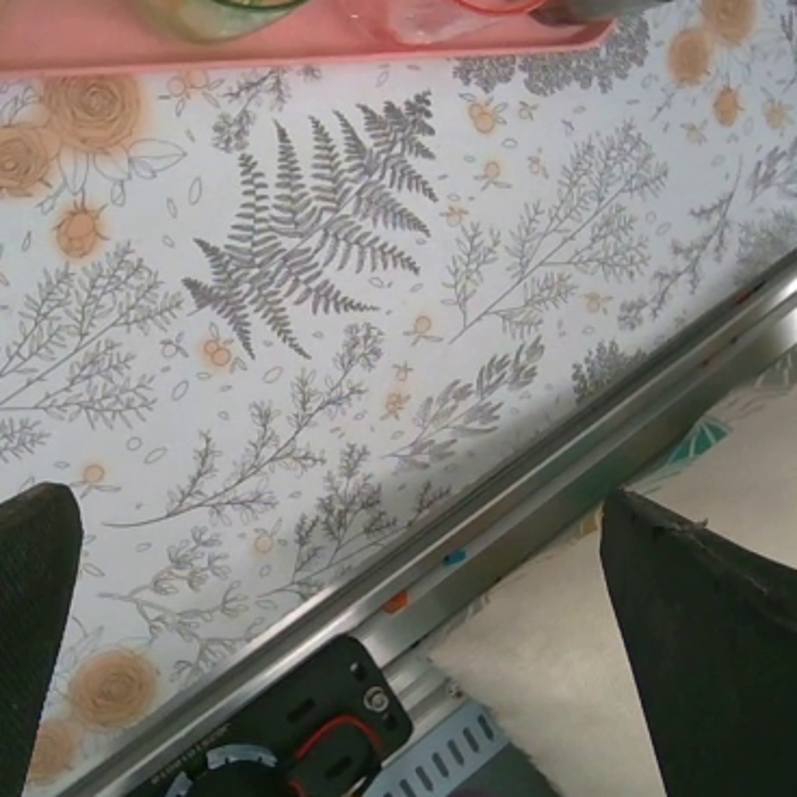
Prompt: The metal table rail at pixel <663, 384> within 29 cm of the fingers' ends? Answer in JSON.
Response: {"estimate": false}

Prompt: tcp to the tray at pixel <81, 46> along the approach axis, how far
I need it in cm. Answer in JSON.
Response: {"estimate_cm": 26.2}

